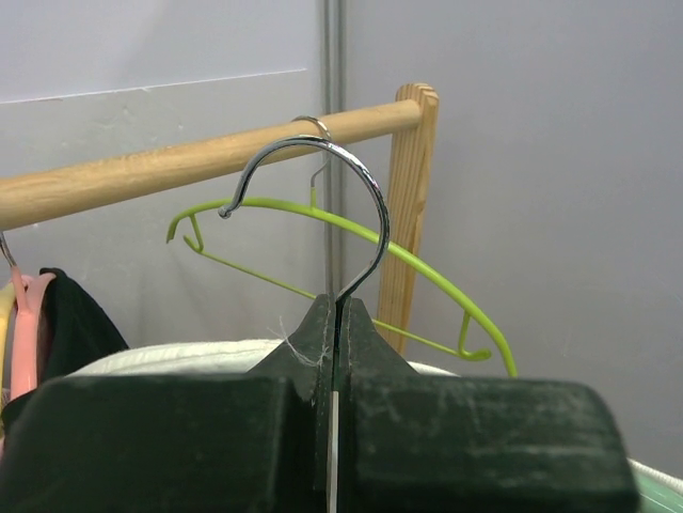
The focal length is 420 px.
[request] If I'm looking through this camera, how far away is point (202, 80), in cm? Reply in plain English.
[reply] 53 centimeters from the camera.
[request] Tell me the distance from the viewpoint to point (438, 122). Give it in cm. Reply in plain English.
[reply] About 60 centimeters.
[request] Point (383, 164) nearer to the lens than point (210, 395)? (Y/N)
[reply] N.
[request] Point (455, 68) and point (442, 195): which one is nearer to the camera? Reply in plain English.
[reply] Should be point (455, 68).
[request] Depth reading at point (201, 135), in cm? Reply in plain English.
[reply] 55 centimeters or so.
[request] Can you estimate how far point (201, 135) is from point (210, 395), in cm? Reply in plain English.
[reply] About 58 centimeters, straight-line.
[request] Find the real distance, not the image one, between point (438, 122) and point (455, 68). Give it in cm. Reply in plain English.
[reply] It's about 7 centimeters.
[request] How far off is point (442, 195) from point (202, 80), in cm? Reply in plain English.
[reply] I'd say 38 centimeters.
